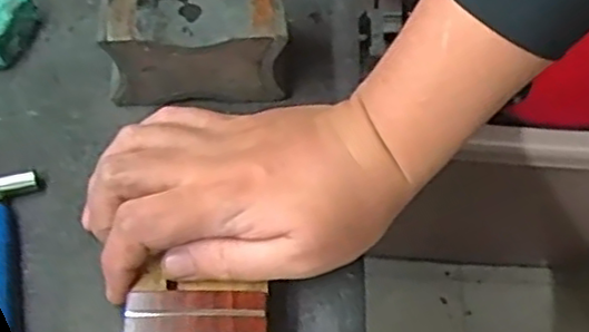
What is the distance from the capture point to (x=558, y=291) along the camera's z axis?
1.215 m

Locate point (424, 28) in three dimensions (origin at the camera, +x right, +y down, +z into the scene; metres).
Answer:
(0.061, -0.065, 0.360)

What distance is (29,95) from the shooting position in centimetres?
45.7

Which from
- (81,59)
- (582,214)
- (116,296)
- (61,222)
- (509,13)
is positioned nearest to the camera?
(509,13)

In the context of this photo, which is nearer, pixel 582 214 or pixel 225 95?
pixel 225 95

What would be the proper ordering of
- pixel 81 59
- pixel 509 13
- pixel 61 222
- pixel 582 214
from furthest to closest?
pixel 582 214 > pixel 81 59 > pixel 61 222 > pixel 509 13

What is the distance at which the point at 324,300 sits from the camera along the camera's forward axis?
38.6cm

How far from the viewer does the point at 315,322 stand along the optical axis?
1.242 ft

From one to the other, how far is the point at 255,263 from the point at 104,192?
8.3 centimetres

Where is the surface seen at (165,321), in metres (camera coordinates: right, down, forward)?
(-0.060, 0.072, 0.346)

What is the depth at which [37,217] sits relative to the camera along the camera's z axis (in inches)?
16.17

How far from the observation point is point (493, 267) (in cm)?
125.2

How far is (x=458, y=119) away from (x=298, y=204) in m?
0.086

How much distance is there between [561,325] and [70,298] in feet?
3.236

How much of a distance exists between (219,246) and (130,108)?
134 millimetres

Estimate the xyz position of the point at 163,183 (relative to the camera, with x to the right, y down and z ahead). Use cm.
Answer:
(-6.5, 0.8, 36.8)

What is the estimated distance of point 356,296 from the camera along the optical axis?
0.390 metres

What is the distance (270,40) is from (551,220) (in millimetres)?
882

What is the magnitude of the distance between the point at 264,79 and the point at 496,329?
0.891 metres

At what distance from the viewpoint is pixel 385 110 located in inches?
14.57

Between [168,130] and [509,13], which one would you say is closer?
[509,13]

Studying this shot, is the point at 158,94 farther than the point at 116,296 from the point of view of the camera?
Yes

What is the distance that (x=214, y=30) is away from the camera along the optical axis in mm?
416
